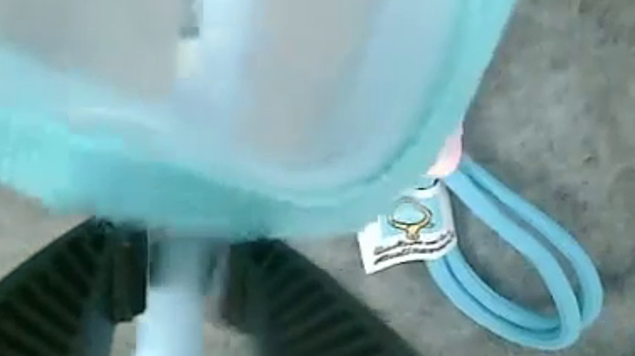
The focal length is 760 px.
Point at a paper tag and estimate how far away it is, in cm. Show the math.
Position in the image: (417, 232)
Edge pixels: (357, 236), (451, 214)
Size in pixels = √((451 − 357)² + (236 − 214)²) = 97 px
Physical size ≈ 2.8 cm
Depth = focal length × physical size / size in pixels = 760 × 2.8 / 97 = 21.9 cm
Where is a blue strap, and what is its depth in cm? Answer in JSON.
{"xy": [526, 229], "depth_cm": 22.7}
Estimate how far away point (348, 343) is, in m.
0.099
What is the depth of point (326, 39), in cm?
18.3
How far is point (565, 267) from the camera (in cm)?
23.2
